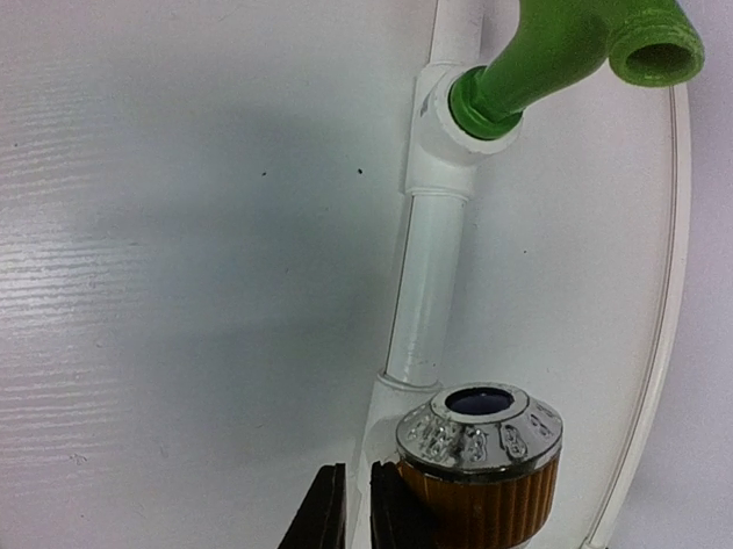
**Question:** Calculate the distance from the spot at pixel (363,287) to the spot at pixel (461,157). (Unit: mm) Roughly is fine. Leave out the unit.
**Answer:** 75

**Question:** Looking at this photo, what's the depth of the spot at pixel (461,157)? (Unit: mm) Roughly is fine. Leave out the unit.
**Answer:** 156

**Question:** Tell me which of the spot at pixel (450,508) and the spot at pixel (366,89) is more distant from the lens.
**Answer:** spot at pixel (366,89)

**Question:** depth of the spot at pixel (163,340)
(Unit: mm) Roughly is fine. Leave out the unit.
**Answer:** 145

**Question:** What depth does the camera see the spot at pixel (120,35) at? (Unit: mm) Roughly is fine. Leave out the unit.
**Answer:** 118

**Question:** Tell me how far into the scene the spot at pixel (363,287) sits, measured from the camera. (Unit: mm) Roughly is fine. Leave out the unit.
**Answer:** 189

